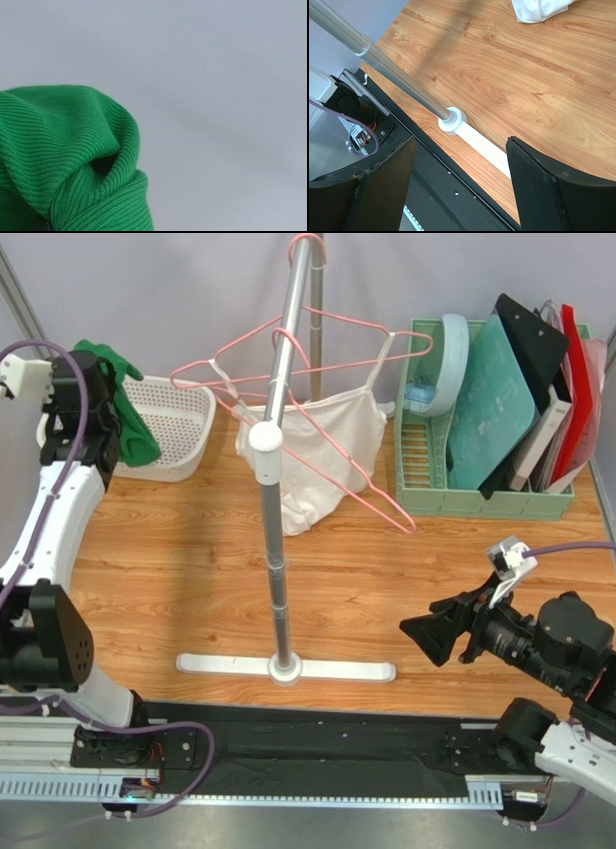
Has point x=1, y=193 got more than 2 inches of space between it and the camera? (Y/N)

Y

Has point x=89, y=76 got more than 7 inches of space between it and the camera? (Y/N)

Y

Has point x=106, y=144 got more than 2 inches of space between it and the camera? (Y/N)

Y

Has point x=97, y=42 got more than 12 inches of space between it and the camera? (Y/N)

Y

Has point x=17, y=67 got more than 7 inches of space between it and the camera? (Y/N)

Y

